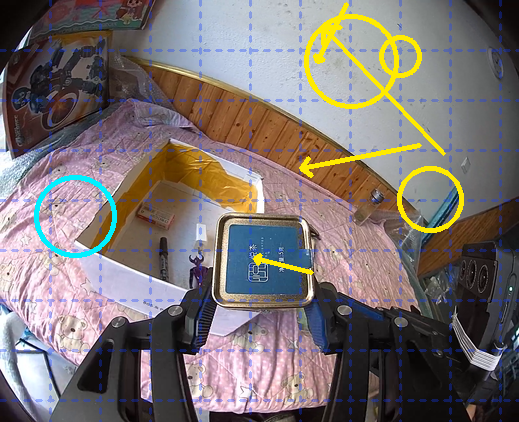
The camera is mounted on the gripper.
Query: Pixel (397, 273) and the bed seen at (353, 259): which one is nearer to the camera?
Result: the bed seen at (353, 259)
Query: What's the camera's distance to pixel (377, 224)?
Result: 98.0 cm
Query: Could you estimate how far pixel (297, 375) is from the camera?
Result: 26.3 cm
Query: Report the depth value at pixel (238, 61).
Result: 55.7 cm
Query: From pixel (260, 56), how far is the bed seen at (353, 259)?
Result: 79.9 cm
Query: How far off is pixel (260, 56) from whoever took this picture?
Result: 54.5 cm
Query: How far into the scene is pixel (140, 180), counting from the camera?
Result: 31.0 cm
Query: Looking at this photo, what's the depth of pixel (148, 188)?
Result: 37.1 cm
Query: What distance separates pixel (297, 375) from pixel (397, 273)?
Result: 73.1 cm
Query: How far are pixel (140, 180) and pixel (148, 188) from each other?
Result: 6.4 cm
